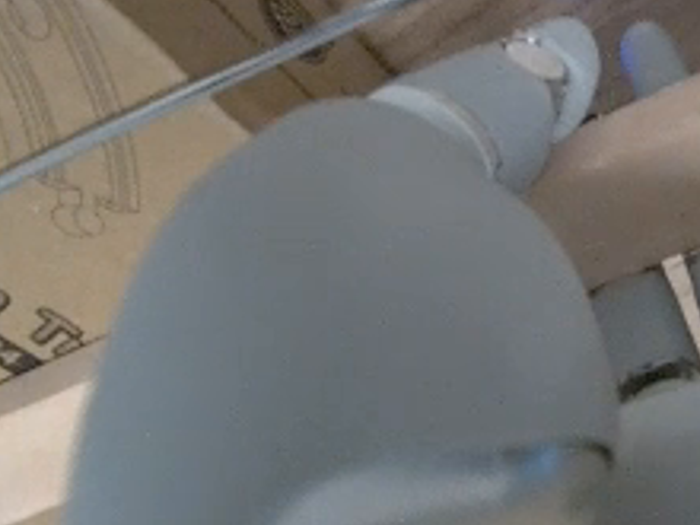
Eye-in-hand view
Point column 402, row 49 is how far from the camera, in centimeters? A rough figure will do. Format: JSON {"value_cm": 19}
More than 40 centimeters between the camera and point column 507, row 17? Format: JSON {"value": false}
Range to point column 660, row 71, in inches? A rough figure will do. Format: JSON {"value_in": 5}
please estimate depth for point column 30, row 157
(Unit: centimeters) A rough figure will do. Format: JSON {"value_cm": 15}
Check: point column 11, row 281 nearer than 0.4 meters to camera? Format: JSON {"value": true}
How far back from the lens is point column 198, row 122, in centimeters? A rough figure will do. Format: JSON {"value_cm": 14}
